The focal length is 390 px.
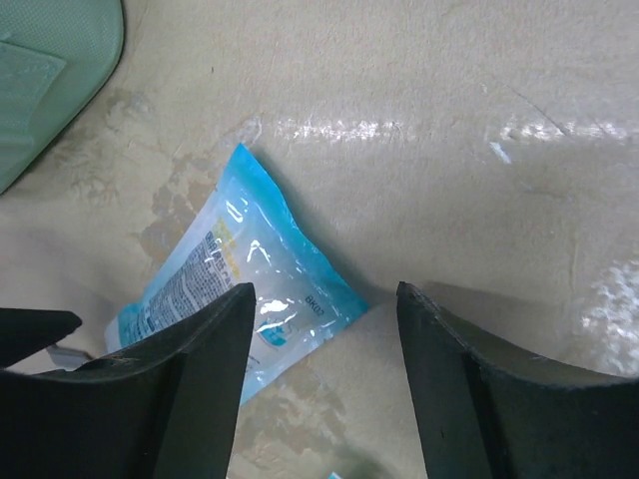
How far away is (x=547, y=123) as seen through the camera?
0.13m

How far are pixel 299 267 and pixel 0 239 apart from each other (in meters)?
0.31

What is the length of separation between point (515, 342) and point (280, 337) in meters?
0.10

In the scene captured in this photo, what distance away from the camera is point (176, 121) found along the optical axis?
0.21 m

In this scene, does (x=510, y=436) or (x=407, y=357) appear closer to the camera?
(x=510, y=436)

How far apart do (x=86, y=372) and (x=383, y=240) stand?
117mm

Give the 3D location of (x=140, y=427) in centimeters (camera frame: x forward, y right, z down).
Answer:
(6.1, -3.0, 2.9)

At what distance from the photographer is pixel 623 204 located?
12.0cm

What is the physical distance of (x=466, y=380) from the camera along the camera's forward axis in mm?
75

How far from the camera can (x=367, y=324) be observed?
0.17 meters

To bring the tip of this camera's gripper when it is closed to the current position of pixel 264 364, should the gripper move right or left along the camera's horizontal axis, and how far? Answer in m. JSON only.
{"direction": "left", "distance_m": 0.030}

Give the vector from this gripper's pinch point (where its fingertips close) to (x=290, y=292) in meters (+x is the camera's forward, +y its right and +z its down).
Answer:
(0.027, -0.015, 0.003)

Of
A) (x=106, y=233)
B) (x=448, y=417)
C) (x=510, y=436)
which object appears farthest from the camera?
(x=106, y=233)

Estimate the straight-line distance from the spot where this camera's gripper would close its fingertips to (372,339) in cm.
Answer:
3.8

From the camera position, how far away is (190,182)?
21.0 centimetres

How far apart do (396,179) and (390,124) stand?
2.1cm

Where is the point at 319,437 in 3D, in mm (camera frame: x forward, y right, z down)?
(194, -4, 95)

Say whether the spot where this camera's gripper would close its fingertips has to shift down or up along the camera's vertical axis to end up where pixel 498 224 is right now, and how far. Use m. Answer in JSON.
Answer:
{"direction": "up", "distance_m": 0.026}

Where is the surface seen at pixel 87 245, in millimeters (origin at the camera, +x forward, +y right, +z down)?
(268, -165, 0)

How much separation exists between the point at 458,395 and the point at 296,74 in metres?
0.14

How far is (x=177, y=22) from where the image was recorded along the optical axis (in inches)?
7.78

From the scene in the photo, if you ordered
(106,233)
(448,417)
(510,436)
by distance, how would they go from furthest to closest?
1. (106,233)
2. (448,417)
3. (510,436)

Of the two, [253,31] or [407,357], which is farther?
[253,31]

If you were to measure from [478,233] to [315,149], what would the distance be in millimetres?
76

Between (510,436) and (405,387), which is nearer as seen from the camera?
(510,436)

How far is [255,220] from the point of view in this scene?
0.18 meters

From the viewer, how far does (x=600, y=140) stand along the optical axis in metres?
0.12
